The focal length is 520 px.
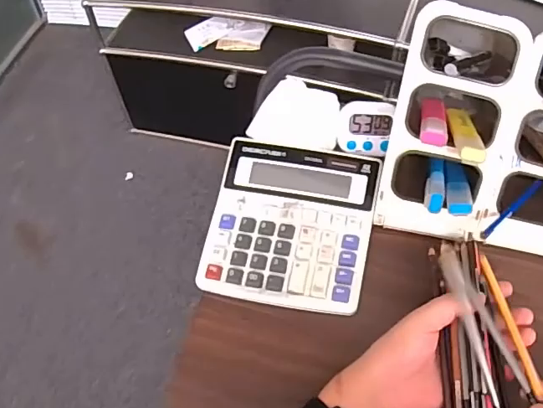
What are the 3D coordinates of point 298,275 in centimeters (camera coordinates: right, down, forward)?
(2.5, 6.7, 48.6)

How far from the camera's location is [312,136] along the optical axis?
1.878 ft

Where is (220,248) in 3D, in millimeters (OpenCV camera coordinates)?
(-50, 42, 507)

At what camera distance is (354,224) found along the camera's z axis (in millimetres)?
506

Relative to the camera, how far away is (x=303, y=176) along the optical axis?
532mm

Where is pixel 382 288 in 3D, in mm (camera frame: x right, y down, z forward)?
(108, 82, 488)

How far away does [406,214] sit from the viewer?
498 mm

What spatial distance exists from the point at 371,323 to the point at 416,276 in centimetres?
7.4

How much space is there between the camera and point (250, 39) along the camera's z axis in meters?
1.205

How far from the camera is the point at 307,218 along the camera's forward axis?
512 mm

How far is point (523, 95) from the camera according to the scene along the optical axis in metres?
0.416

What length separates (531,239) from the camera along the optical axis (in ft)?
1.595

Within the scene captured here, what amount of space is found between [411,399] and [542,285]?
0.205 metres

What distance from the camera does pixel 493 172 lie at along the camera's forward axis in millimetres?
460
